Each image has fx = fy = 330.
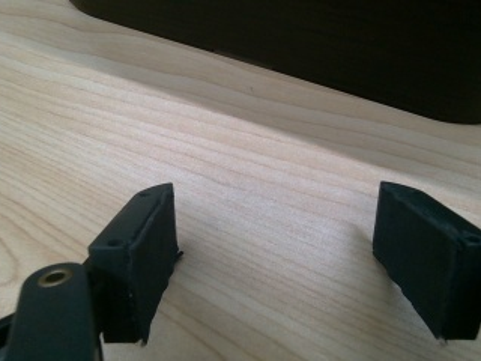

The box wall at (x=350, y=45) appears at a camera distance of 12.1 centimeters.
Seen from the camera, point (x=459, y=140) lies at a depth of 12.6 centimeters.
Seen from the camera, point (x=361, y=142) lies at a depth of 12.7 centimeters.
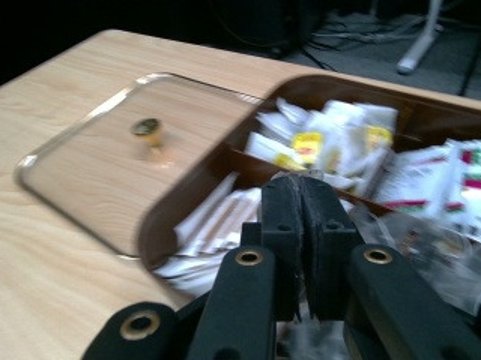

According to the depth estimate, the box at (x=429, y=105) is 28.2 centimeters from the camera.
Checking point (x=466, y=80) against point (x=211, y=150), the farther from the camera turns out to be point (x=466, y=80).
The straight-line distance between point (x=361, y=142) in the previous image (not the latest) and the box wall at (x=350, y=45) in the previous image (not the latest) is 3.6 centimeters.
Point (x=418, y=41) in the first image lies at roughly 10.8 centimeters from the camera.
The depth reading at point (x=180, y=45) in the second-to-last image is 15.8 centimeters.
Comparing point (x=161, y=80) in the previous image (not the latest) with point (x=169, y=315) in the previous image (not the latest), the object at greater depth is point (x=161, y=80) in the previous image (not the latest).
